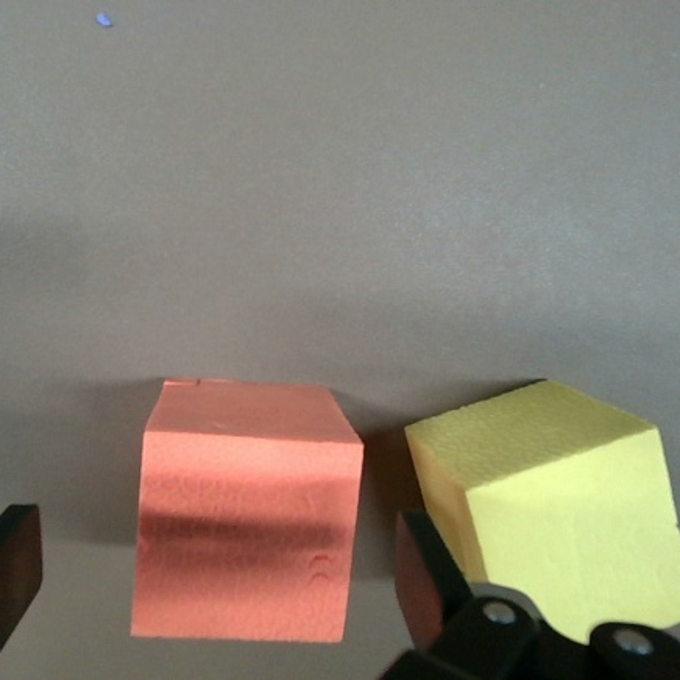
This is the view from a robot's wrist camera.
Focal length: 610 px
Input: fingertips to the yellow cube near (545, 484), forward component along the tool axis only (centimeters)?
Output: 0.6
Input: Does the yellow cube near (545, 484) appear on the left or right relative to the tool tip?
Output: right
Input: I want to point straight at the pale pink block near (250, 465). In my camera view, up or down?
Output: up
